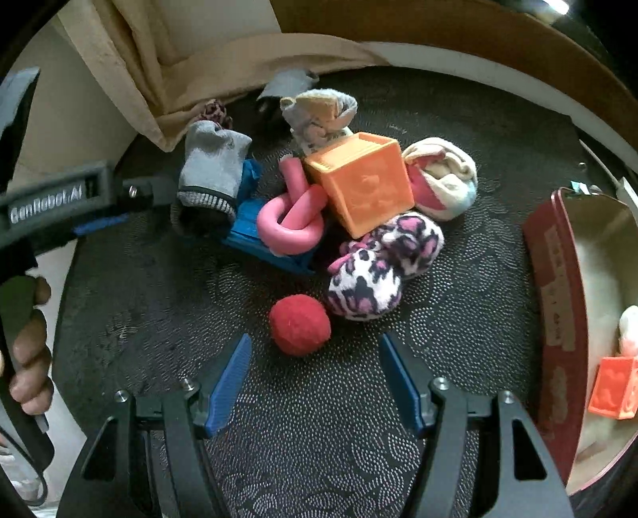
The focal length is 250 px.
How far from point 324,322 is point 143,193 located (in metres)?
0.130

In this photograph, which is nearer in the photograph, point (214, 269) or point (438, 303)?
point (438, 303)

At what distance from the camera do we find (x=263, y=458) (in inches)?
5.85

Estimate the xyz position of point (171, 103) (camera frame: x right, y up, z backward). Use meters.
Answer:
(-0.234, 0.277, -0.280)

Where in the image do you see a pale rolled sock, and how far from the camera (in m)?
[442, 179], 0.151 m

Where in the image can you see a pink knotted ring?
[291, 223]

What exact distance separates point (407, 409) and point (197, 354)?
0.181m

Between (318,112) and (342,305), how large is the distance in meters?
0.134

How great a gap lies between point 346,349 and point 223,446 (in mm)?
135

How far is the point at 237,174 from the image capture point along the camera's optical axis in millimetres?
179

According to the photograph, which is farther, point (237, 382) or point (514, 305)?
point (514, 305)

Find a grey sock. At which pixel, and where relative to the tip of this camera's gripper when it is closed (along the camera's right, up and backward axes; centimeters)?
[211,167], offset (-7.8, 11.5, -3.1)

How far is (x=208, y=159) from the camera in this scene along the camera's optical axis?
16.1 cm

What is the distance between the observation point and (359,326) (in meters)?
0.169

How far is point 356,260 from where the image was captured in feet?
0.475

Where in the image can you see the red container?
(558, 319)

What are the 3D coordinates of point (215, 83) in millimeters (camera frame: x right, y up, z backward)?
(-150, 289, -269)

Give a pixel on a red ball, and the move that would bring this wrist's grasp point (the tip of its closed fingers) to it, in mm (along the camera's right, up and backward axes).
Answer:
(300, 324), offset (-9, 6, -15)

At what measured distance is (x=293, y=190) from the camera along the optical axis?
0.166 metres

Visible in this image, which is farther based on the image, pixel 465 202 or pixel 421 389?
pixel 465 202

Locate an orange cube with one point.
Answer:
(613, 393)

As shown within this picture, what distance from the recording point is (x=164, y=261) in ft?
0.766

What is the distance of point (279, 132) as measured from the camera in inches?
10.15
